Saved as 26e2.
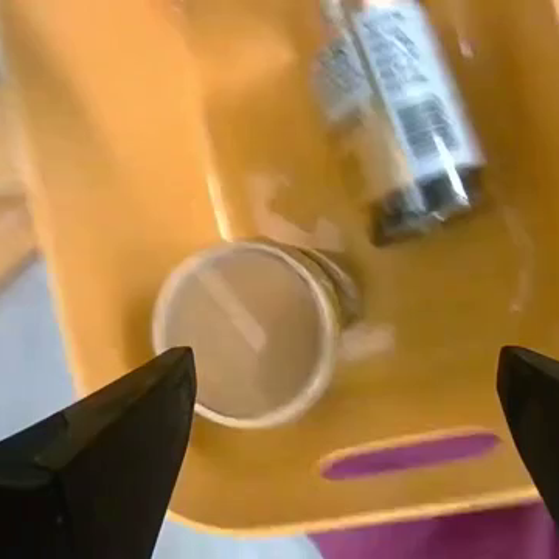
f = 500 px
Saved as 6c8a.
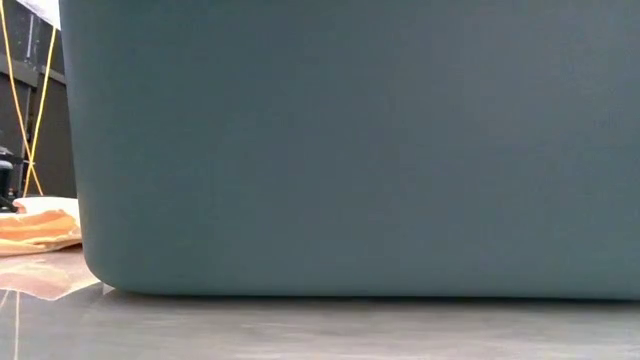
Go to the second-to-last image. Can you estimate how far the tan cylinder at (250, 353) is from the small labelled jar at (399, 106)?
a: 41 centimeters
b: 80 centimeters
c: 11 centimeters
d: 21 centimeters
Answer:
c
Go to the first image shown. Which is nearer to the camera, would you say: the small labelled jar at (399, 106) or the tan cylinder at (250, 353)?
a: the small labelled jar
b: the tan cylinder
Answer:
b
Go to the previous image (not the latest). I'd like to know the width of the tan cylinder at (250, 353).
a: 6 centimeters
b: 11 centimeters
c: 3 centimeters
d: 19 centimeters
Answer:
a
